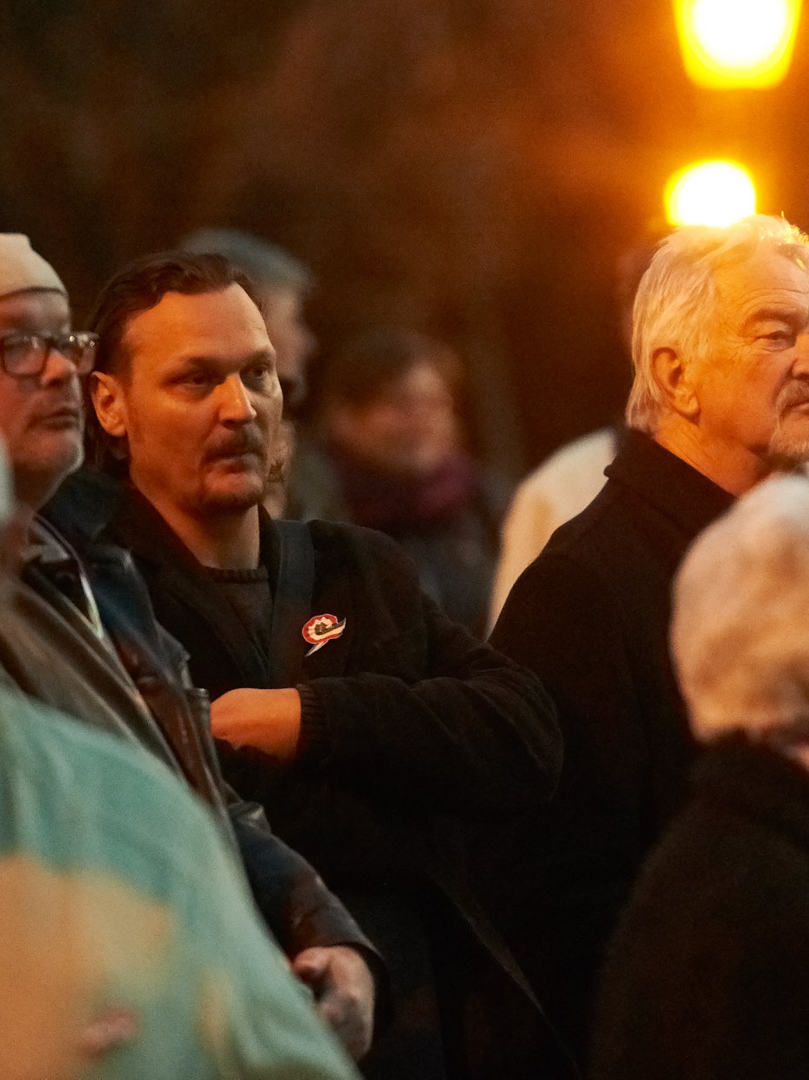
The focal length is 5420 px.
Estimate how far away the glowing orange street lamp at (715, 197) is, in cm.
1948.4
